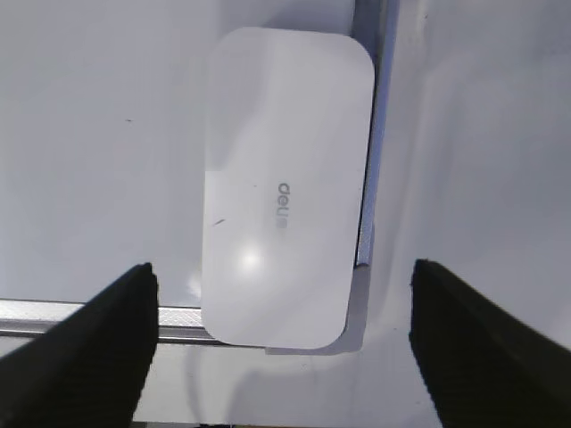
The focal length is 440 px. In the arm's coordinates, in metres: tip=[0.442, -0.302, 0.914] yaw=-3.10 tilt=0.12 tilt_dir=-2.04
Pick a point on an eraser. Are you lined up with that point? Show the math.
Eraser: at (285, 178)
Where the gripper would land: (272, 219)
Gap right in the picture ≈ 0.005 m
Gap up in the picture ≈ 0.016 m
Picture right, in the arm's axes = (cos(yaw), sin(yaw)) = (cos(-3.10), sin(-3.10)) = (-0.999, -0.042)
Picture up, in the arm's axes = (-sin(yaw), cos(yaw)) = (0.042, -0.999)
Move = gap right · picture right + gap up · picture up = 0.005 · (-0.999, -0.042) + 0.016 · (0.042, -0.999) = (-0.004, -0.016) m
New position = tip + move = (0.442, -0.302) + (-0.004, -0.016) = (0.438, -0.318) m
Length of the move = √((-0.004)² + (-0.016)²) = 0.016 m
Lined up (within 0.02 m)? 0.016 < 0.02, so yes
